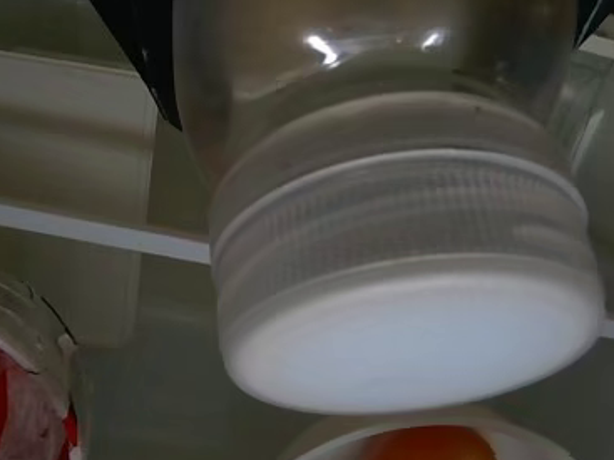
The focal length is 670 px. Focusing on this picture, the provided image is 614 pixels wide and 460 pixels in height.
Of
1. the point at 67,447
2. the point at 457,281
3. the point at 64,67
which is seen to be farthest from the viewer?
the point at 64,67

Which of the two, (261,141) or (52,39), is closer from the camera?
(261,141)

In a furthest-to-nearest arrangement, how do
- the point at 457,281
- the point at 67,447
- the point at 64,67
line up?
the point at 64,67, the point at 67,447, the point at 457,281

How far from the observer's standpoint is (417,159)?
0.194 feet

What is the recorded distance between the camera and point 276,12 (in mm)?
65

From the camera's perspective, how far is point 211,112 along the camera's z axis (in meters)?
0.072

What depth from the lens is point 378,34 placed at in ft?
0.208

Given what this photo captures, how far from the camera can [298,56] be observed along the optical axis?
65 millimetres

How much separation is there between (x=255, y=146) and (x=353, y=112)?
1.1cm

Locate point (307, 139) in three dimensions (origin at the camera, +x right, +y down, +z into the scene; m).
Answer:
(0.000, -0.008, 0.062)

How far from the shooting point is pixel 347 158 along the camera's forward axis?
0.060 meters

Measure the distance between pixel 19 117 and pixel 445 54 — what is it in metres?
0.354

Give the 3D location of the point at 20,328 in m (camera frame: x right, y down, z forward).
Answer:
(-0.090, 0.031, 0.204)

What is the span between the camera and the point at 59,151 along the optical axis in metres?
0.375

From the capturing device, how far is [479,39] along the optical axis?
0.214 feet

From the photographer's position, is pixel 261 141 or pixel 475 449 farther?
pixel 475 449

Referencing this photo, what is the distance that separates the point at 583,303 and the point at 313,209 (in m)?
0.027

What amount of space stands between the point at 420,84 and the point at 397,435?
0.217 metres

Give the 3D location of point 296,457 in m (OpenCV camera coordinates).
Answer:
(-0.004, 0.081, 0.236)

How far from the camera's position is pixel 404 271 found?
5.6 centimetres

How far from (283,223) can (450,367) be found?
0.078ft

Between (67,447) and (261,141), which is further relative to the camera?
(67,447)

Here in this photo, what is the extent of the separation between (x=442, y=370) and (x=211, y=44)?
42 mm
